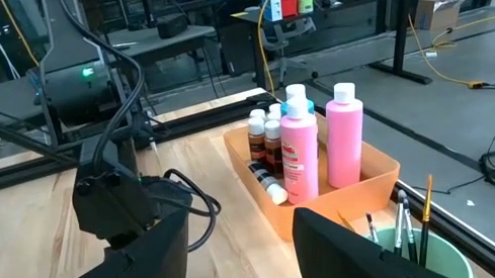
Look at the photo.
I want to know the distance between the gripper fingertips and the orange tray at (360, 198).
Around 377 mm

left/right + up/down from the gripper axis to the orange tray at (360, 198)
Right: 183 mm; down: 142 mm

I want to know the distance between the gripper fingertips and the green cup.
Around 252 mm

